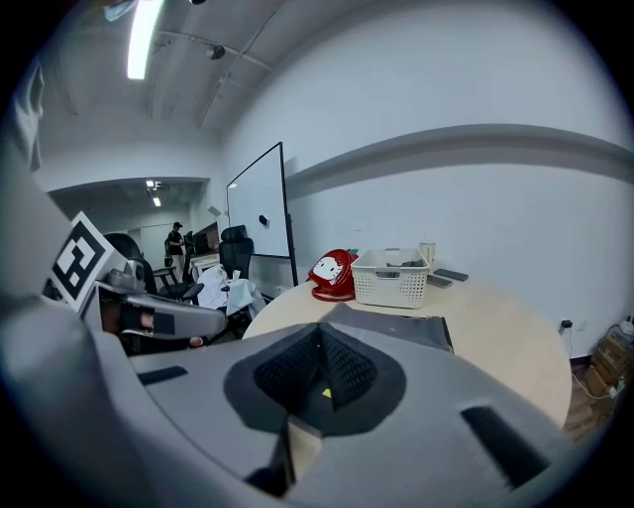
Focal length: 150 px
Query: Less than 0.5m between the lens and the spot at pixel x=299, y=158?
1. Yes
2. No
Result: 2
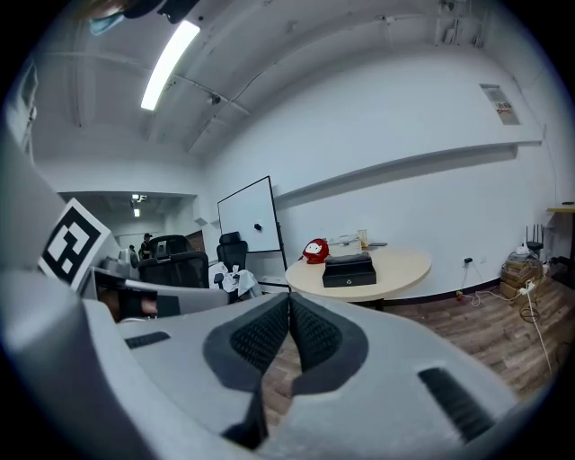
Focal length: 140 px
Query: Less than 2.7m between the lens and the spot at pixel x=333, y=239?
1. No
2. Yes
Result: 2
